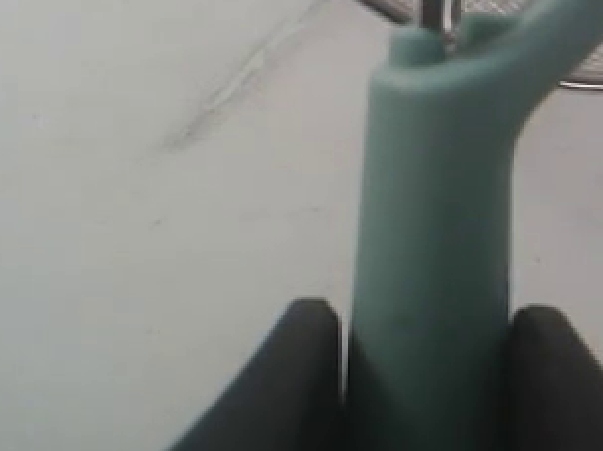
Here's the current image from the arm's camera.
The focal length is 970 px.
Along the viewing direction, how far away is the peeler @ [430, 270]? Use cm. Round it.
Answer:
About 11 cm.
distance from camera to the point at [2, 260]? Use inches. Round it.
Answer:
It's roughly 14 in from the lens.
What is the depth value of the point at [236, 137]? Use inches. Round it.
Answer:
Roughly 14 in from the viewpoint.
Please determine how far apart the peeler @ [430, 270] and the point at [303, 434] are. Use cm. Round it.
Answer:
Somewhere around 3 cm.
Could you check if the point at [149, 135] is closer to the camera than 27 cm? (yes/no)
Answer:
no
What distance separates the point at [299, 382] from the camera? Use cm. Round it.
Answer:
The camera is 10 cm from the point at [299, 382].
